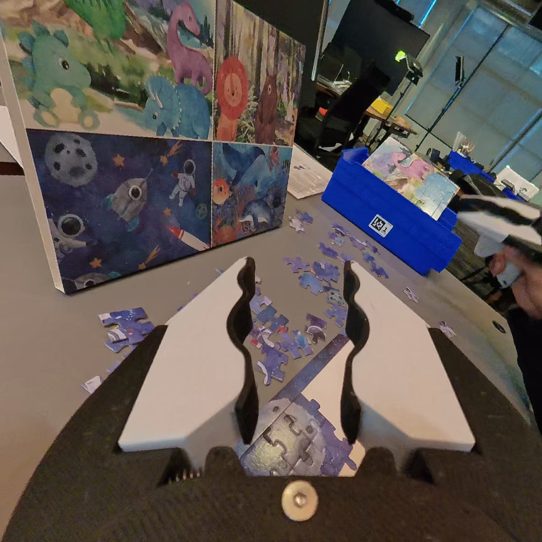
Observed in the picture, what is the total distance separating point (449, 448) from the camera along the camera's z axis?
0.06 meters

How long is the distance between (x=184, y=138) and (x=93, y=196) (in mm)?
93

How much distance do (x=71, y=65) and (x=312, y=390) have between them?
284 millimetres

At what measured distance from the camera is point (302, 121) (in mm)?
2338

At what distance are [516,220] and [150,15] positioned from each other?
447 mm

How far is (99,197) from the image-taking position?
241mm

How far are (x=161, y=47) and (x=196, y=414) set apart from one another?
0.27 metres

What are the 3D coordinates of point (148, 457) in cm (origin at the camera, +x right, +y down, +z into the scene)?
(-2.4, 3.7, 6.1)

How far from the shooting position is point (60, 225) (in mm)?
226

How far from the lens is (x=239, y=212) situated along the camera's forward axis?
1.248 feet

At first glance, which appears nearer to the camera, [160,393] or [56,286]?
[160,393]

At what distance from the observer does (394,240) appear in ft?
1.95

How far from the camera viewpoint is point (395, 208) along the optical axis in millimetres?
567

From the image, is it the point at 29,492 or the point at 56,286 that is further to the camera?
the point at 56,286

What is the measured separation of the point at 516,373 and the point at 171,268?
57.0cm

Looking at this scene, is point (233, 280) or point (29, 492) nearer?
point (29, 492)

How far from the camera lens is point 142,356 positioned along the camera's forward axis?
0.09 meters

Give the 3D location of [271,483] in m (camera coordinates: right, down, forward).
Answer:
(0.001, 0.037, 0.050)

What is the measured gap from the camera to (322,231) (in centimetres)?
53.0

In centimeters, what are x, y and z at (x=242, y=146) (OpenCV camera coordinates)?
(-2.7, -13.4, 35.0)

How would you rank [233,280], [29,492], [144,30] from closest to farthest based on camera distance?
[29,492], [233,280], [144,30]

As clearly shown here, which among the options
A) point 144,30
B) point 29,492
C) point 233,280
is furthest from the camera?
point 144,30

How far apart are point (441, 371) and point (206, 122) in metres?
0.30
